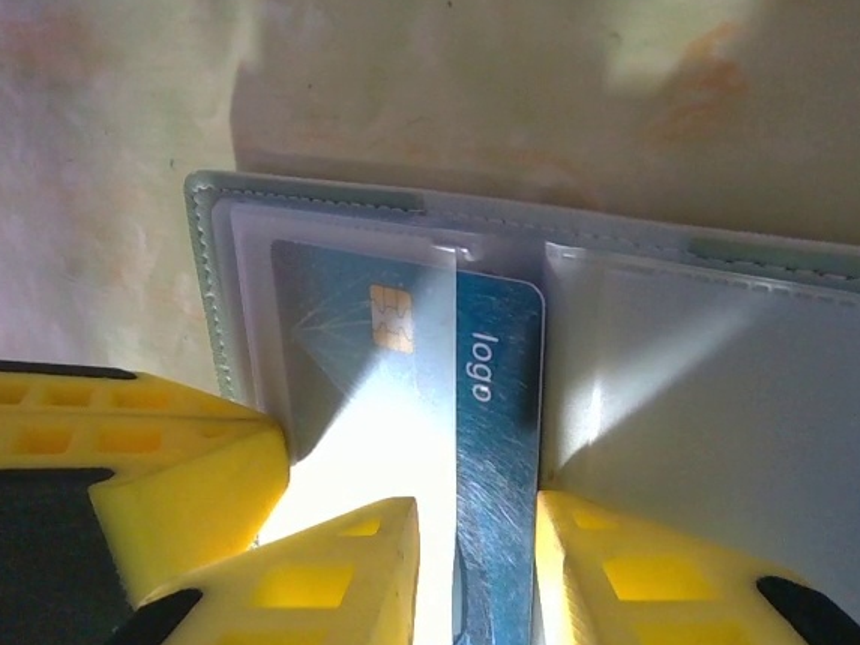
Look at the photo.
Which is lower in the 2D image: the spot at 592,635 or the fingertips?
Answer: The spot at 592,635 is lower in the 2D image.
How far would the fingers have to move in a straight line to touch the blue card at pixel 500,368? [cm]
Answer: The straight-line distance between the gripper tips and the blue card at pixel 500,368 is 2.5 centimeters.
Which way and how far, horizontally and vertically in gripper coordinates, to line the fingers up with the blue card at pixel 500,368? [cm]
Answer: The alignment correction needed for the blue card at pixel 500,368 in the gripper's frame is 0.4 centimeters to the right and 2.2 centimeters up.
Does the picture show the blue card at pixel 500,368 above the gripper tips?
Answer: Yes.
